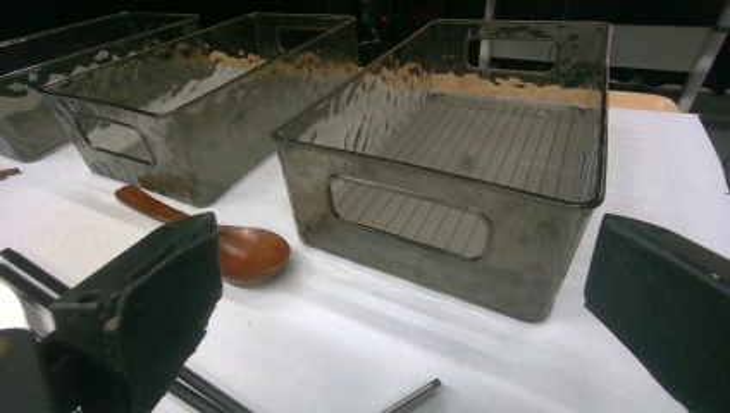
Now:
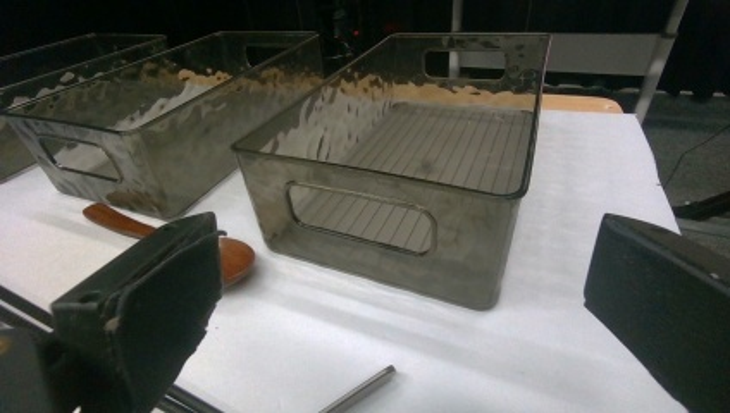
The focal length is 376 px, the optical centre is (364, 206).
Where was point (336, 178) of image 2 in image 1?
[385, 173]
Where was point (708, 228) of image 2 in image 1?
out of view
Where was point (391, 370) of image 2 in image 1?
[437, 384]
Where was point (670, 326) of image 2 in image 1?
on the gripper
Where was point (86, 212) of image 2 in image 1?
[118, 194]
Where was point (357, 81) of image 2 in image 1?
[397, 69]
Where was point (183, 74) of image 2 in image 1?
[215, 56]
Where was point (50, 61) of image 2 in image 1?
[85, 38]
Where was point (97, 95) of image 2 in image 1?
[130, 75]
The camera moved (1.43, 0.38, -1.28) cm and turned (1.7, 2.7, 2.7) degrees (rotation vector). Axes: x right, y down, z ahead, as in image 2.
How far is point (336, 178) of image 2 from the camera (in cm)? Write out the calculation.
In image 1: (385, 173)
Lens distortion: small
Without the rotation = (385, 173) rotated by (-1.7, -2.7, -2.7) degrees = (366, 184)
Shift in x = 366 - 336 = 30 px
Pixels from centre = 366 - 364 = 2 px
Depth = (focal length * move right - pixels from centre * move ahead) / shift = (376 * 1.43 - 2 * (-1.28)) / 30 = (537.68 - (-2.56)) / 30 = 540.24 / 30 = 18.0 cm
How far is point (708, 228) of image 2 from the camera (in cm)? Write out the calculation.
In image 1: out of view, so can't triangulate
Depth: about 108.3 cm
